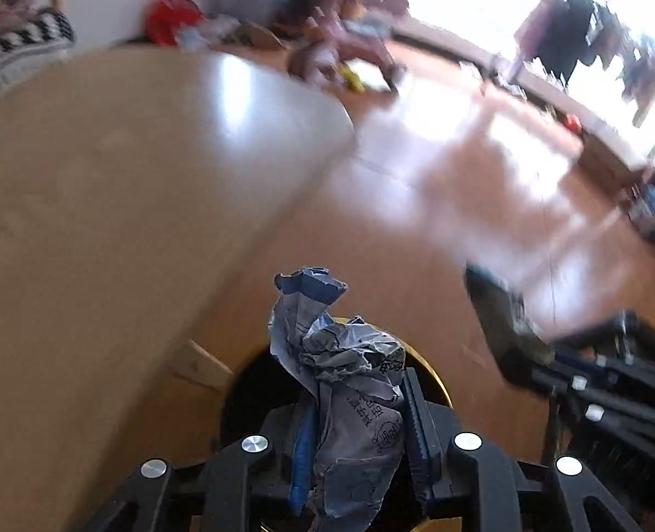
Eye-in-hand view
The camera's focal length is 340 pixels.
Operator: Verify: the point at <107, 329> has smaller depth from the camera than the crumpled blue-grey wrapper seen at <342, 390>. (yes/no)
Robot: no
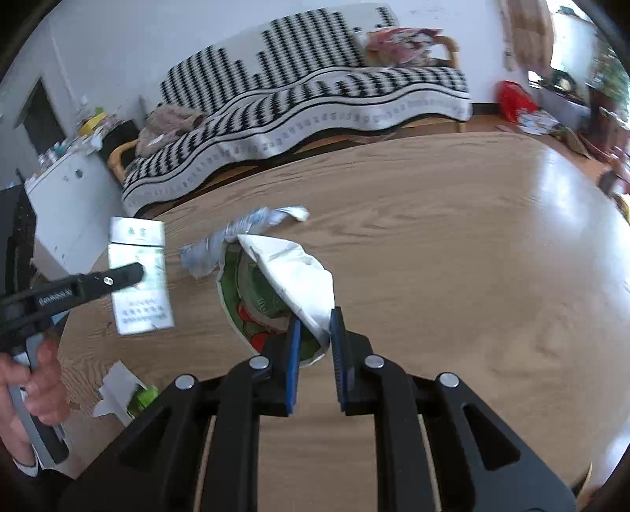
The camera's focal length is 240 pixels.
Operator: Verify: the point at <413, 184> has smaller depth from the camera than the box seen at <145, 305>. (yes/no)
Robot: no
